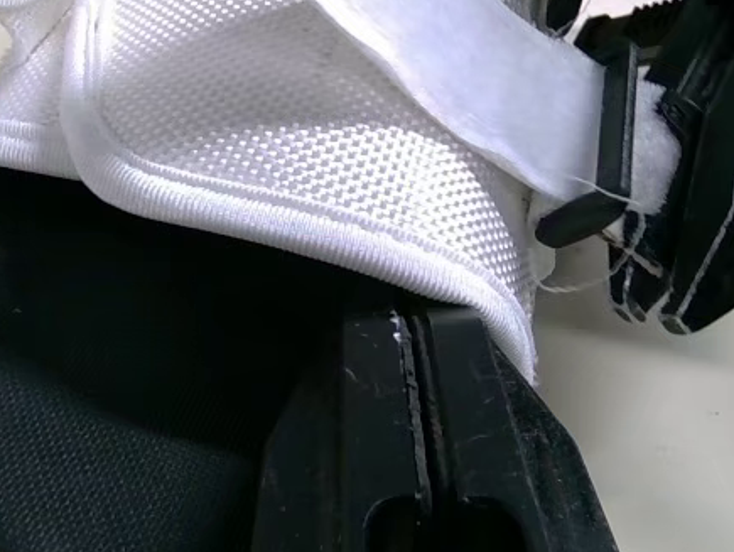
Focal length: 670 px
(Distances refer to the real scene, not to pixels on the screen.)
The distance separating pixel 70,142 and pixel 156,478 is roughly 1.8 inches.
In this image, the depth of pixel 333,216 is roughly 2.9 inches.
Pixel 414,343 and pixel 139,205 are 1.4 inches apart.
